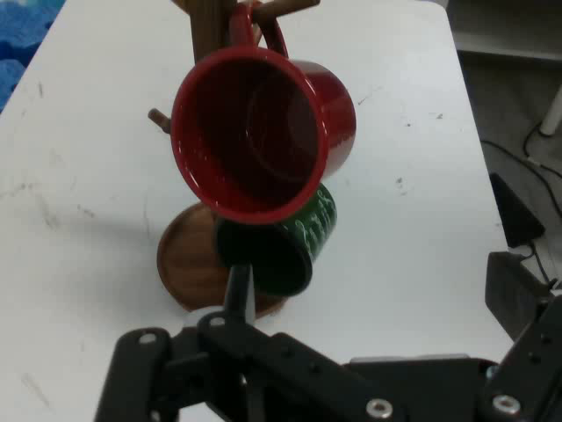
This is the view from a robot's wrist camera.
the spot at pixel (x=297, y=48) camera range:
77.6 cm
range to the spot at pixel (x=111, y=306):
49.3 cm
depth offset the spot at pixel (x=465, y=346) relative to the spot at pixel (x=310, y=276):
7.7 cm
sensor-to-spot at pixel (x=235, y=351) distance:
12.0 cm
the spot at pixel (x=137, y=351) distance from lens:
12.2 cm
